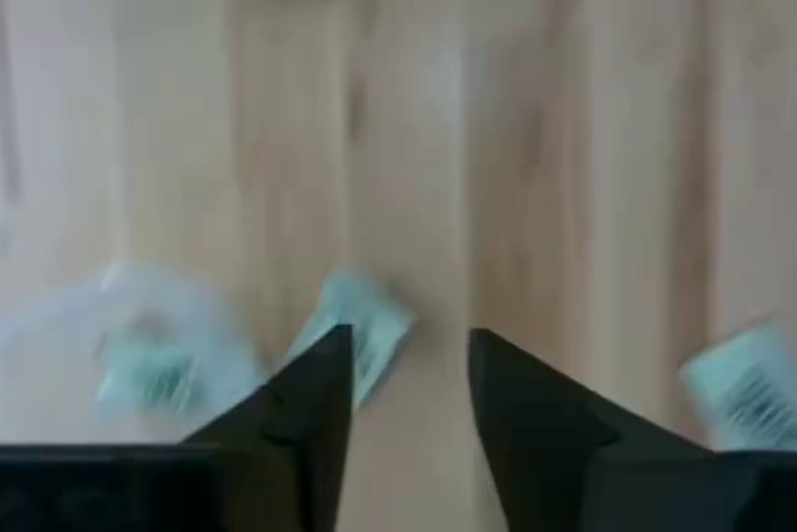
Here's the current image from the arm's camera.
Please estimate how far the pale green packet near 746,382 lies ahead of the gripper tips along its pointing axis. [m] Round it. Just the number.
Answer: 0.06
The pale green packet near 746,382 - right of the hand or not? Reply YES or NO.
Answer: YES
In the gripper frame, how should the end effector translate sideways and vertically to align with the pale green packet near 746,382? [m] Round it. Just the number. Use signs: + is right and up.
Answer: (0.14, -0.05)
